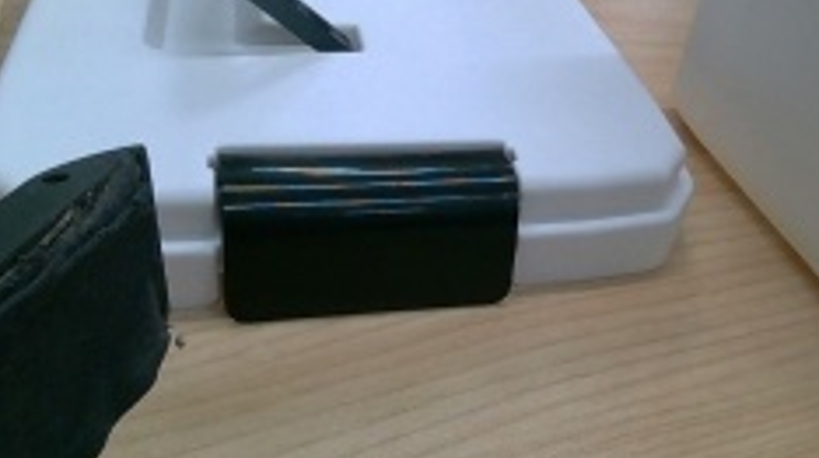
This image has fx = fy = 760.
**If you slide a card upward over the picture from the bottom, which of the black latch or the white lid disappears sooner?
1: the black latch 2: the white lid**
1

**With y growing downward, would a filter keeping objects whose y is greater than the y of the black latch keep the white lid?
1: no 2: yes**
1

